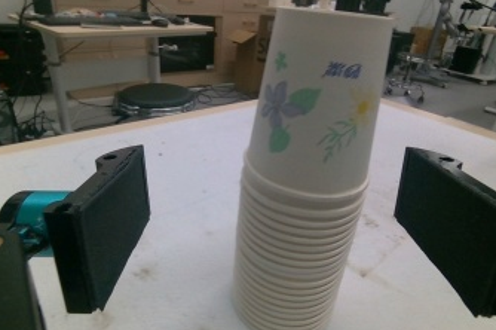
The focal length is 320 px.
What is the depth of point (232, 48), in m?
3.00
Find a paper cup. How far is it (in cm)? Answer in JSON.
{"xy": [309, 147], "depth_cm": 14.8}
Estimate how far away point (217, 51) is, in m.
2.93
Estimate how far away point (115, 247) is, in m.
0.08
